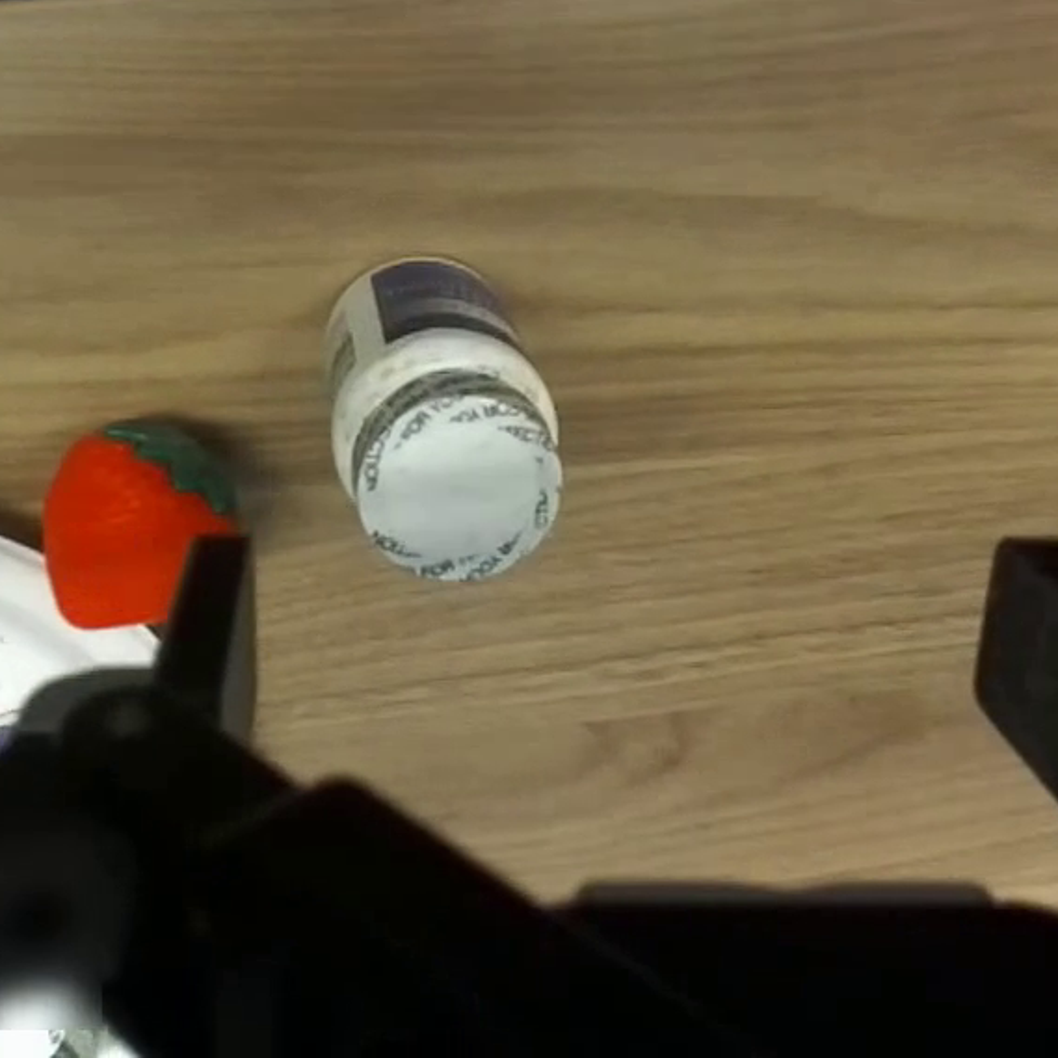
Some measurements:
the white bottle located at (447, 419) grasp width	0.045 meters
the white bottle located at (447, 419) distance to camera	0.255 meters
